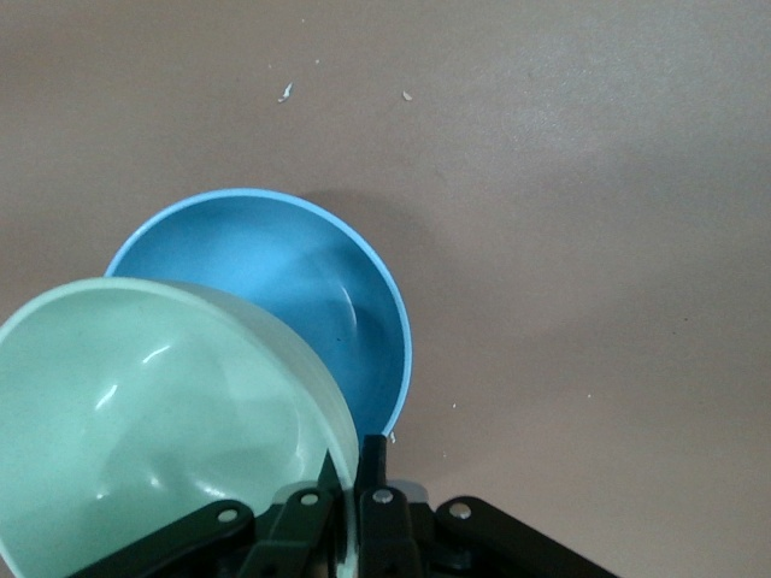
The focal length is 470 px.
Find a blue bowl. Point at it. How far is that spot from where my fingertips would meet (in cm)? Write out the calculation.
Where the fingertips would meet: at (357, 460), depth ≈ 16.4 cm
Blue bowl: at (290, 277), depth ≈ 22.8 cm
Forward = object depth − fingertip depth = 22.8 − 16.4 = 6.4 cm
Right of the fingertips ≈ -3.7 cm
Down from the fingertips ≈ -6.6 cm
Total distance = √(forward² + right² + down²) = √(6.4² + (-3.7)² + (-6.6)²) = 9.9 cm
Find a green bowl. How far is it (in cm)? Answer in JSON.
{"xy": [146, 422], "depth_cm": 17.8}
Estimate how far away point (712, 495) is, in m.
0.25
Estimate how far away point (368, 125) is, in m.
0.23
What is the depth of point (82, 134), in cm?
23.1
